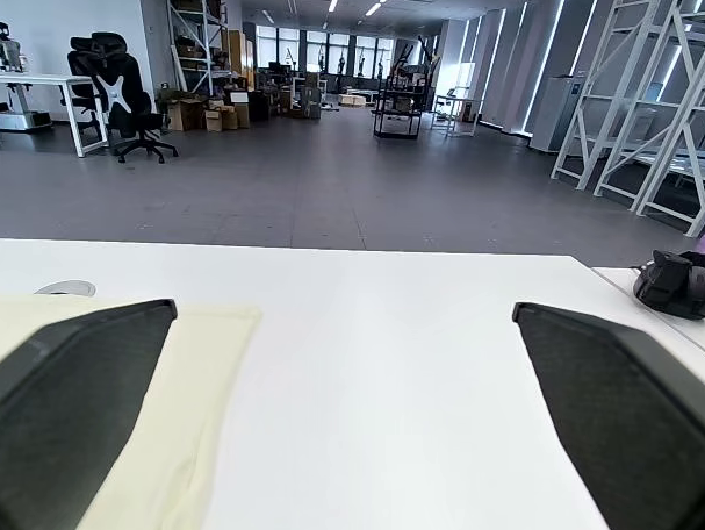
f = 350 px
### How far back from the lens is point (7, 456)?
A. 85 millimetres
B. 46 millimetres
B

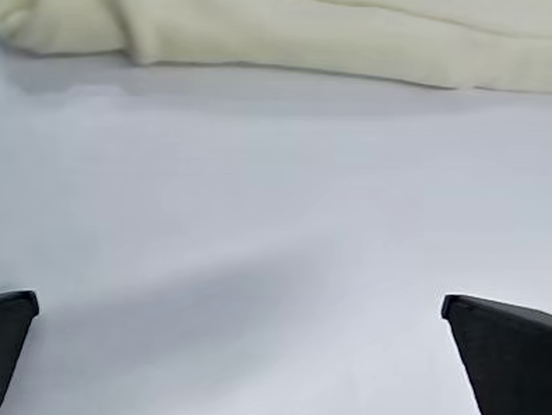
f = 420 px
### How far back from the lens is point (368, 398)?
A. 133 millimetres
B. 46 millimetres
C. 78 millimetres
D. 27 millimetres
A

